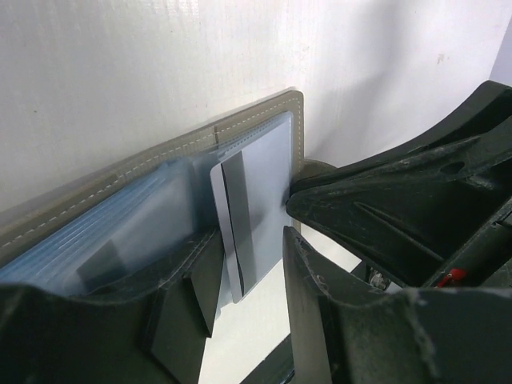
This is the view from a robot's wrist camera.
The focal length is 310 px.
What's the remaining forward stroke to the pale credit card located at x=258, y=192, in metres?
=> 0.017 metres
